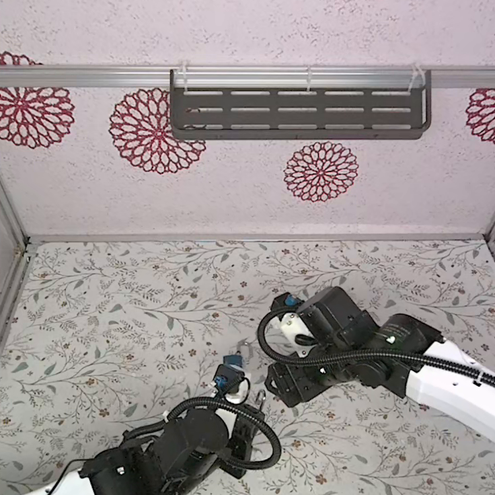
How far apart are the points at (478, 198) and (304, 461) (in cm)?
76.4
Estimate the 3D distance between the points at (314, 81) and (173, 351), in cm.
59.6
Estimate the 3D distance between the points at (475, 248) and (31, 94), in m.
1.056
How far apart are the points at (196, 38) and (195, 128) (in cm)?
18.4
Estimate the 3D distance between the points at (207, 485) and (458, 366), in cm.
51.6
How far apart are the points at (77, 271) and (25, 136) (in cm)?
31.3
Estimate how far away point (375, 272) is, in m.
1.169
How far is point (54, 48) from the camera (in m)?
0.917
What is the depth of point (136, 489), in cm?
54.8
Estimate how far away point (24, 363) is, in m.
1.015
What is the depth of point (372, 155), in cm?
111.5
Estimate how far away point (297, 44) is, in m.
0.919
